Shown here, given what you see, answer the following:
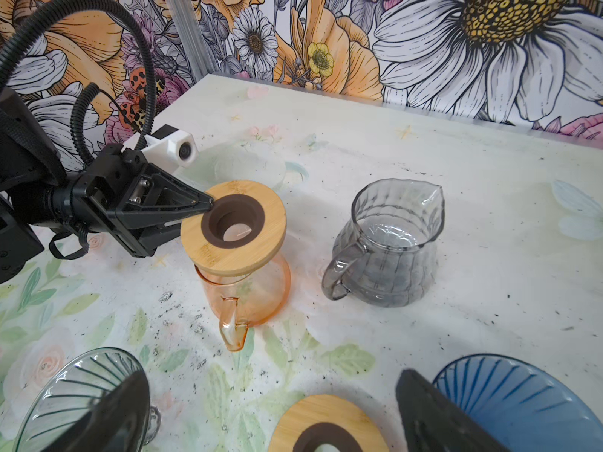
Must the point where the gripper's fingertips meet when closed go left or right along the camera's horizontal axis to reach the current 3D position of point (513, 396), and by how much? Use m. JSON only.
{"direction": "right", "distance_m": 0.154}

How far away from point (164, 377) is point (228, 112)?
48.5 cm

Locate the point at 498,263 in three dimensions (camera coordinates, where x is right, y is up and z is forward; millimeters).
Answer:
(215, -40, 306)

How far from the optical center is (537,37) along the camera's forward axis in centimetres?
37.5

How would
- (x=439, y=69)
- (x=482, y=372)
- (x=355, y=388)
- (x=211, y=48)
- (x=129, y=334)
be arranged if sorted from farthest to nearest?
1. (x=211, y=48)
2. (x=439, y=69)
3. (x=129, y=334)
4. (x=355, y=388)
5. (x=482, y=372)

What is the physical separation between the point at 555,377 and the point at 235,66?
0.78m

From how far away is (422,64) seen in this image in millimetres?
457

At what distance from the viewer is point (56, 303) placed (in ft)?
1.05

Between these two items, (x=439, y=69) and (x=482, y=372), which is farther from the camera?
(x=439, y=69)

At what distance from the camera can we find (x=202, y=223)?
0.755 feet

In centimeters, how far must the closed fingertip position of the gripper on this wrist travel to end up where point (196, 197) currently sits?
18.8

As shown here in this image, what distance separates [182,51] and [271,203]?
0.64m

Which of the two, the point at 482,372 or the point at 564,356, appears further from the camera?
the point at 564,356

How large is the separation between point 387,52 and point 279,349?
481 mm

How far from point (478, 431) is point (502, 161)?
41.4 cm

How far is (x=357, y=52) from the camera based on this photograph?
1.622ft

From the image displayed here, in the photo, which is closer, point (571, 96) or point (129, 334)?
point (129, 334)

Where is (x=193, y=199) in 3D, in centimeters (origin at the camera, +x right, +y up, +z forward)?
(-10.6, 2.4, 23.6)

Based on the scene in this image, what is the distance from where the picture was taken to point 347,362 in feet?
0.85

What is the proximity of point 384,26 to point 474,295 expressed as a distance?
16.01 inches

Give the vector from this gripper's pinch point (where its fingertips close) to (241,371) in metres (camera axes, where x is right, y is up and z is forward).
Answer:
(-0.054, -0.091, 0.168)

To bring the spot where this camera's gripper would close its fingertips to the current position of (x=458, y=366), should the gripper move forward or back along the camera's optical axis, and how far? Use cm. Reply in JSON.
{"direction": "forward", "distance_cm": 9.5}

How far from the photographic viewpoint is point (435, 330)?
27.0 cm

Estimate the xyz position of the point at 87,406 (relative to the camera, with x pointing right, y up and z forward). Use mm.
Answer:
(-196, -154, 201)

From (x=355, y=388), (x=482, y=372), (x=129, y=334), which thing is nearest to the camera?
(x=482, y=372)

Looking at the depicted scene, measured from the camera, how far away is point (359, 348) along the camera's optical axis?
0.27m

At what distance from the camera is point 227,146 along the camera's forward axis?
48.1cm
